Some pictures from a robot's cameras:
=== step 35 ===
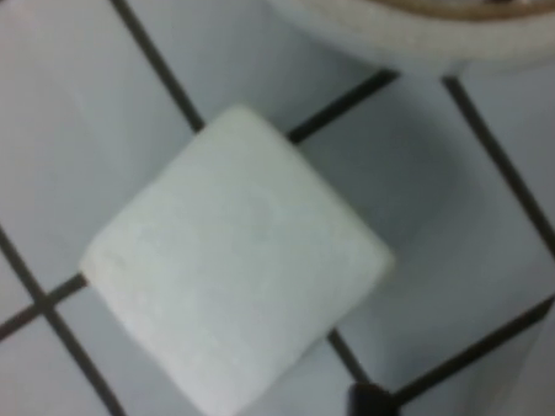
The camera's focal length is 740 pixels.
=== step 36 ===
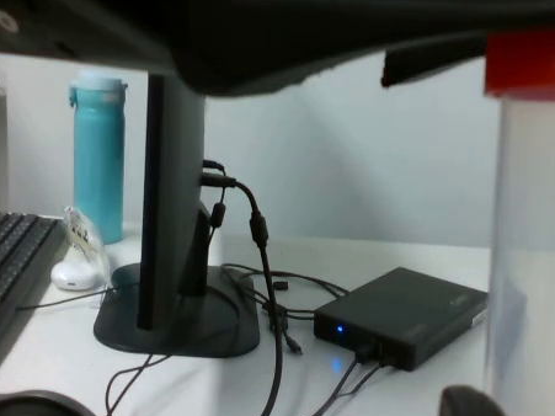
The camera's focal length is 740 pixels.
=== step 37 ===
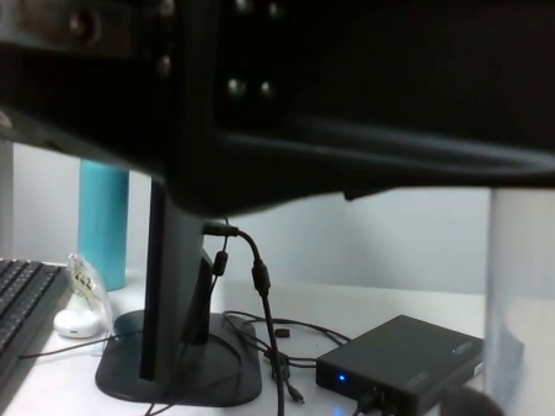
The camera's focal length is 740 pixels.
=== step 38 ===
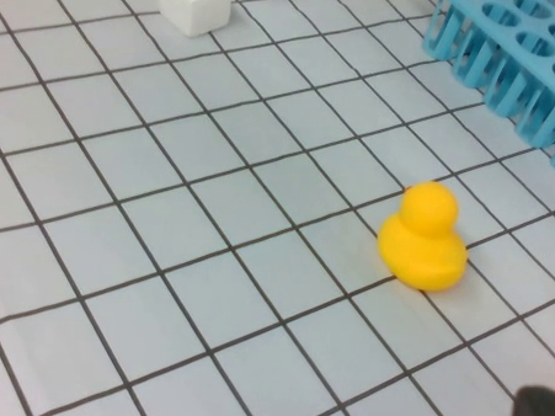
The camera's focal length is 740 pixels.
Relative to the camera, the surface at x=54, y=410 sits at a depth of 12 in.
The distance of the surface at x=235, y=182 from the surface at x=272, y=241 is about 2 in.
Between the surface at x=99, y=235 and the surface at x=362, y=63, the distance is 10 in.
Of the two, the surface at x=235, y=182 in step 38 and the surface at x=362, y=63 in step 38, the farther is the surface at x=362, y=63 in step 38.
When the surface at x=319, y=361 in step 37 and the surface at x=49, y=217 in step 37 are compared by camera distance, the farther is the surface at x=49, y=217 in step 37.
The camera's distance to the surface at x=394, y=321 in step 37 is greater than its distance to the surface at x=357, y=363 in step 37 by 4 in.
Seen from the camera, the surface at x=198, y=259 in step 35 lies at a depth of 5 in.
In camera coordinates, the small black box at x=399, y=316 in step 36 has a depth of 27 in.
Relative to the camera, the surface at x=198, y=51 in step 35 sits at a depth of 6 in.
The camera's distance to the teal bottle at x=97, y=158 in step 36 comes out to 32 in.
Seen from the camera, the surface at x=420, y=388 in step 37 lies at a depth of 25 in.
